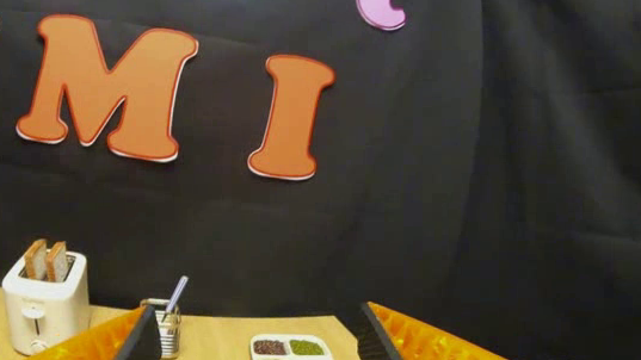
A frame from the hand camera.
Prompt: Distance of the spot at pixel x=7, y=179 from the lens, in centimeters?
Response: 64.2

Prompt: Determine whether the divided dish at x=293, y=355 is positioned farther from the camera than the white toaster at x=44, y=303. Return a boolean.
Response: true

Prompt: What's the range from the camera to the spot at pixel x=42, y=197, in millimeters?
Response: 671

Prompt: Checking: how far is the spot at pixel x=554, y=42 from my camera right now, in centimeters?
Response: 86.0

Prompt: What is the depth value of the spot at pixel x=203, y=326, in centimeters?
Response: 72.2

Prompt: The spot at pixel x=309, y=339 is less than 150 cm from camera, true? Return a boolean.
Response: true

